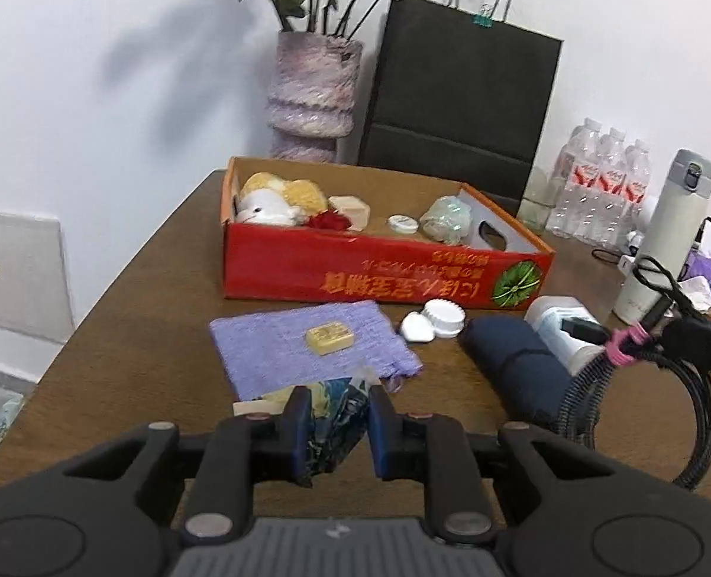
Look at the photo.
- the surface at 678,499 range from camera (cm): 5.4
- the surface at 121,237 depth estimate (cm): 76.6
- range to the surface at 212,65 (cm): 62.5
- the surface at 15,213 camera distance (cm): 72.4
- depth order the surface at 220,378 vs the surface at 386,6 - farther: surface at 386,6
